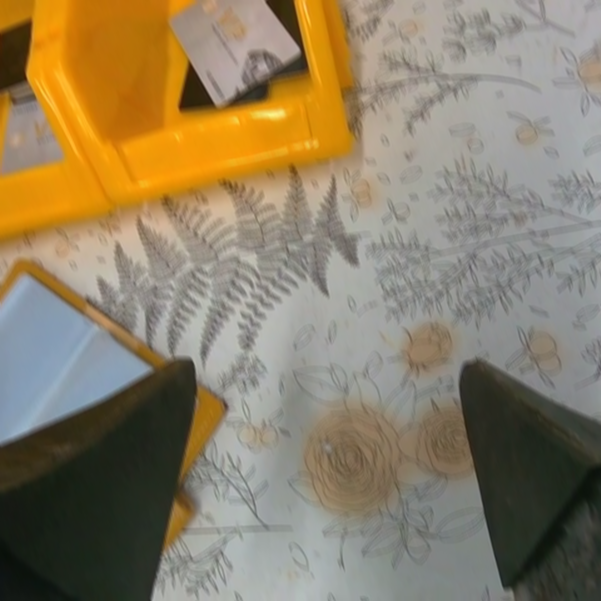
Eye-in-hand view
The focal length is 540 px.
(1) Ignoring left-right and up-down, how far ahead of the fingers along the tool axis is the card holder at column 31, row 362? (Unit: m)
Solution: 0.077 m
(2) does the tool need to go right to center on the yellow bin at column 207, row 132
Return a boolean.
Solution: false
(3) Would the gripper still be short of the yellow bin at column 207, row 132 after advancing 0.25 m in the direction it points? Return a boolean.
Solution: false
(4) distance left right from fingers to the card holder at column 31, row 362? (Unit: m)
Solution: left 0.156 m
